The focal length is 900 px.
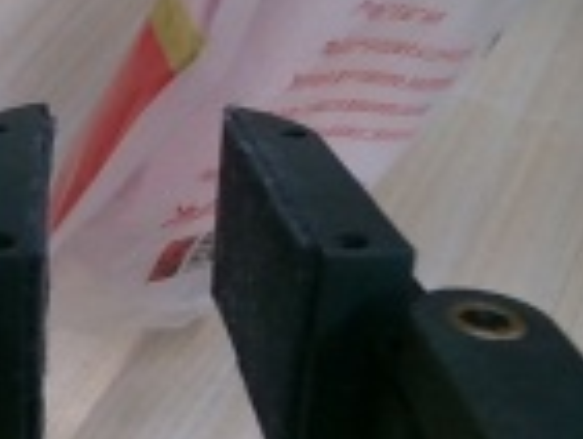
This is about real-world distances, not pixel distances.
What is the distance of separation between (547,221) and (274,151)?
0.554ft

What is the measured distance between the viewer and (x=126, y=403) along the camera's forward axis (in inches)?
7.26

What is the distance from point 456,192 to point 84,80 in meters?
0.101

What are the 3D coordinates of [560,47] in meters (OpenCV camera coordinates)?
(0.078, -0.052, 0.295)

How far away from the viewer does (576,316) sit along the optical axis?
0.245 m

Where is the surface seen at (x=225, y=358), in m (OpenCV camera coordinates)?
(-0.015, 0.030, 0.199)

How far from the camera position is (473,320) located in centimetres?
8.3

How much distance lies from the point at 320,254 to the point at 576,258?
18.5cm

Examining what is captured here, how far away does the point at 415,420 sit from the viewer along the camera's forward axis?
0.080 m

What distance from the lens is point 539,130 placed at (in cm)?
27.4

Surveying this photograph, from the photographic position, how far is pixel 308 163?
3.95 inches

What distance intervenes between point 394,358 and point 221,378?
116 millimetres

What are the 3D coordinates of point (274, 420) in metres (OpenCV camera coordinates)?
(-0.002, 0.020, 0.092)

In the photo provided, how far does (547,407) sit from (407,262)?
0.018 meters

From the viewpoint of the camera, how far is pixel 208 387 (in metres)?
0.194

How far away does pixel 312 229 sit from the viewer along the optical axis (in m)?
0.086

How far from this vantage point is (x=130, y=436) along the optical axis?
0.596 ft

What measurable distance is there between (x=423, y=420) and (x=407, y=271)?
14mm
